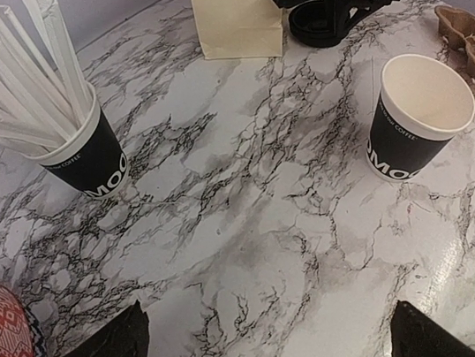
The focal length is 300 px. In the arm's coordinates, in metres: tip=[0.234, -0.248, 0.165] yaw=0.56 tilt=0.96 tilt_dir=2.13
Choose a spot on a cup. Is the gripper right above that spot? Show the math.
Cup: at (425, 102)
Going straight down, the gripper lands at: (270, 326)
Error right in the picture ~ 0.153 m
Error up in the picture ~ 0.182 m
Picture right, in the arm's axes = (cos(yaw), sin(yaw)) = (cos(0.56), sin(0.56)) = (0.847, 0.531)
Picture up, in the arm's axes = (-sin(yaw), cos(yaw)) = (-0.531, 0.847)
Move = error right * picture right + error up * picture up = 0.153 * (0.847, 0.531) + 0.182 * (-0.531, 0.847) = (0.033, 0.235) m
Goal = tip + move = (0.234, -0.248) + (0.033, 0.235) = (0.267, -0.013) m
Length of the move = sqrt(0.033**2 + 0.235**2) = 0.237 m
Lined up (within 0.02 m)? 0.237 >= 0.02, so no
